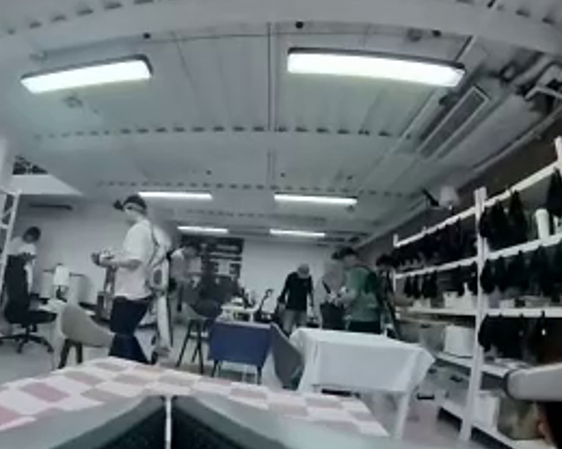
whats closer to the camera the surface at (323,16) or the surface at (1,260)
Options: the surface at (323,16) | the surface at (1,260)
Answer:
the surface at (323,16)
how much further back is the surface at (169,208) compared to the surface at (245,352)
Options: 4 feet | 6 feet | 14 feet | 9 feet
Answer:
6 feet
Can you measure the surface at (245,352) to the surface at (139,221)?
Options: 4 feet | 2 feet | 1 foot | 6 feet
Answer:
6 feet
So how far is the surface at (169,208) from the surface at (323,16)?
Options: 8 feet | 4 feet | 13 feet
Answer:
13 feet
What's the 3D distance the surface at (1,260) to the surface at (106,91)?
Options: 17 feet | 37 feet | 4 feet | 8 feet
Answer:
8 feet
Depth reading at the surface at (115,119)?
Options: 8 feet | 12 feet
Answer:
12 feet
